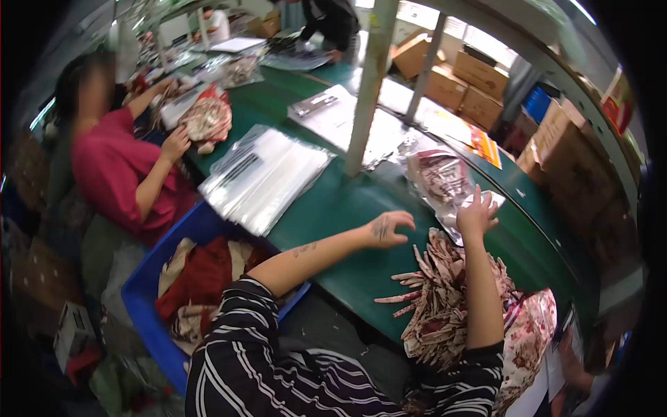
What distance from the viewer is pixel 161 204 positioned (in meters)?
0.59

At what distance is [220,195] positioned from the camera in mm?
566

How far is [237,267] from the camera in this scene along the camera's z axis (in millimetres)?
745

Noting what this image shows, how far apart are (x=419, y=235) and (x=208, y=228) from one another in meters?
0.82

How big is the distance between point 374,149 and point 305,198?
1.049 feet

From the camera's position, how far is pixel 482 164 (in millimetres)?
737

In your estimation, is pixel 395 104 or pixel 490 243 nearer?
pixel 490 243

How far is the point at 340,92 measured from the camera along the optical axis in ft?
2.75

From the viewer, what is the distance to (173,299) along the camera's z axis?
572mm

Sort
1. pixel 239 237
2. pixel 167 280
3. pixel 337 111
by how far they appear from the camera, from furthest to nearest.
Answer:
1. pixel 239 237
2. pixel 337 111
3. pixel 167 280

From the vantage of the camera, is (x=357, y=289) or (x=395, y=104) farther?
(x=395, y=104)

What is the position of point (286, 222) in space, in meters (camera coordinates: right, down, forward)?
(-0.116, 0.024, 0.595)

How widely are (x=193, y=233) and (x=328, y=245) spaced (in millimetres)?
675

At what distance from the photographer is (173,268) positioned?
0.60m

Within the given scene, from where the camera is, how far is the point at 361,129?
0.50 metres

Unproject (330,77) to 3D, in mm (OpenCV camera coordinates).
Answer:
(14, -810, 1091)

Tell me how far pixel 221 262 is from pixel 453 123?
3.920ft

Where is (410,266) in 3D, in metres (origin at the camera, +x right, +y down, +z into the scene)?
(0.218, 0.139, 0.522)

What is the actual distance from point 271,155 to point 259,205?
17.7cm

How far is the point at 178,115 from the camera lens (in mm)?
733

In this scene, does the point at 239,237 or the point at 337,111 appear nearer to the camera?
the point at 337,111

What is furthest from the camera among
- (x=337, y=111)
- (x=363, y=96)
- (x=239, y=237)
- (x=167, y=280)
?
(x=239, y=237)

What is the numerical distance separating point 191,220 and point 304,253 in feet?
2.05
